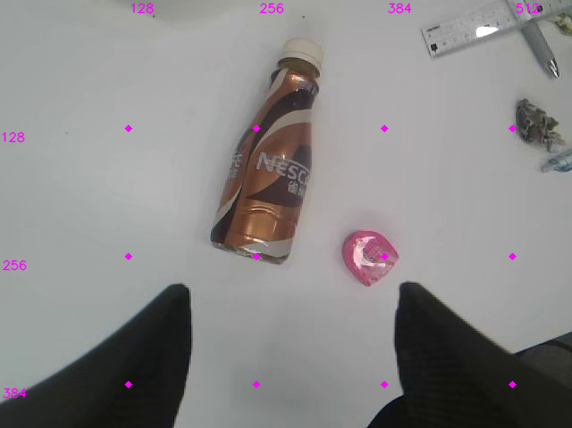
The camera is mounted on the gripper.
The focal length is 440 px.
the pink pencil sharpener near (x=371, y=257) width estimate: 1.5 inches.
